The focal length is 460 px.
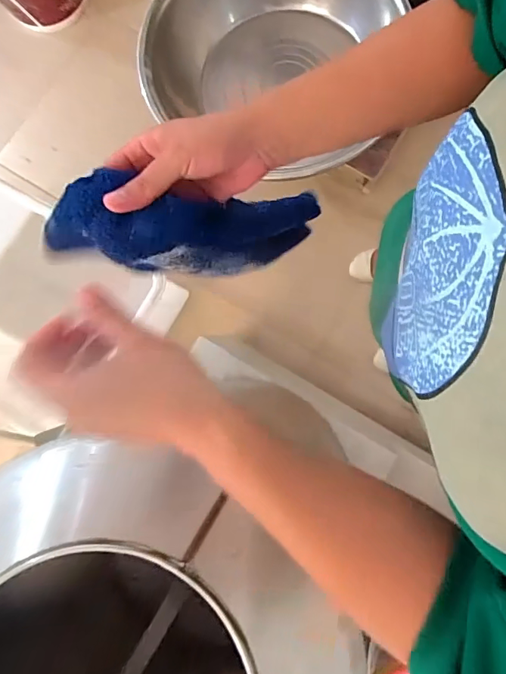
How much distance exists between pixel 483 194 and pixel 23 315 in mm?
1457

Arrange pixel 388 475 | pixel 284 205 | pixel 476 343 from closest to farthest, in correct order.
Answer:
1. pixel 476 343
2. pixel 284 205
3. pixel 388 475

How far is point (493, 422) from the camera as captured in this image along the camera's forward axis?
0.20 metres

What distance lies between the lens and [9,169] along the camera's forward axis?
4.786 feet

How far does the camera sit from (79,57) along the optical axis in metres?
1.44

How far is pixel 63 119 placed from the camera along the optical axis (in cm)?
144.2

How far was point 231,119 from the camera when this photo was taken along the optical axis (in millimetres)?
307

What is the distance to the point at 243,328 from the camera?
1279mm

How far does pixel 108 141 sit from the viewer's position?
4.871 feet

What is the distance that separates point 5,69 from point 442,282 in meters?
1.71

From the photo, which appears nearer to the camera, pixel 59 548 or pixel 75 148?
pixel 59 548

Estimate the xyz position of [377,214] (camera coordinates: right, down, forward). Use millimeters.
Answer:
(371, -371, 1243)

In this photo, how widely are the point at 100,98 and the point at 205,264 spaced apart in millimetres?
1332

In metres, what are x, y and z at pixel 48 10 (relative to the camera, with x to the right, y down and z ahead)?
(-0.632, -1.041, 1.384)

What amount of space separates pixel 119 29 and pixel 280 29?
0.61 m

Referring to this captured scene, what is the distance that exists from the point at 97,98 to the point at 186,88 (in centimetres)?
62.0

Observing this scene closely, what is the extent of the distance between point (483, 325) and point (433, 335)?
0.04 m

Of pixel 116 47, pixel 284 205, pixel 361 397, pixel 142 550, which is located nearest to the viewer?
pixel 284 205

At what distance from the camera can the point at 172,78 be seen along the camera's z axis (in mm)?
970

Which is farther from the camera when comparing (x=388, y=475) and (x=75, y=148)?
(x=75, y=148)

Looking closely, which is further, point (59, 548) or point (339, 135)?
point (59, 548)

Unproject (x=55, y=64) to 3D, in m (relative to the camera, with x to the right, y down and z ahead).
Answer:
(-0.619, -0.894, 1.447)

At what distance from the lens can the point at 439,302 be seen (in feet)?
0.78
